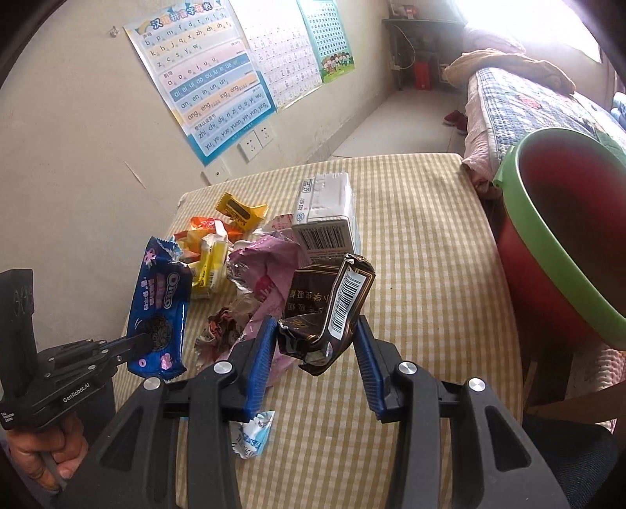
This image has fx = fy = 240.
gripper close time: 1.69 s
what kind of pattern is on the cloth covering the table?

small beige and white checks

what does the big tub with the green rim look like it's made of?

it looks like it's made of plastic.

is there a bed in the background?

yes, there's a bed over by the window.

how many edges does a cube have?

twelve edges

For this image, determine the depth of the spot at (266, 270). [mm] Tell me briefly.

The camera is 208mm from the spot at (266, 270).

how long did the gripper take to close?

the gripper took 1.69 s to close.

